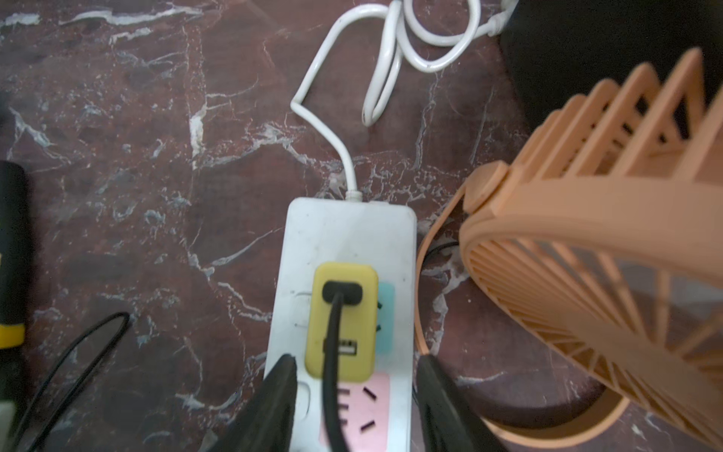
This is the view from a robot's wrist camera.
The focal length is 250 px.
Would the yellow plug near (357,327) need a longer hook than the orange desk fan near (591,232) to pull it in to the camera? yes
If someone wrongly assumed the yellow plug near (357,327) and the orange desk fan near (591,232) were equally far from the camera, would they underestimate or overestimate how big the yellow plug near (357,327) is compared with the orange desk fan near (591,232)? underestimate
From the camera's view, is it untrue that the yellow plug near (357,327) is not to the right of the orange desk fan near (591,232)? no
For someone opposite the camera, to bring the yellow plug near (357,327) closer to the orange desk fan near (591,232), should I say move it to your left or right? left
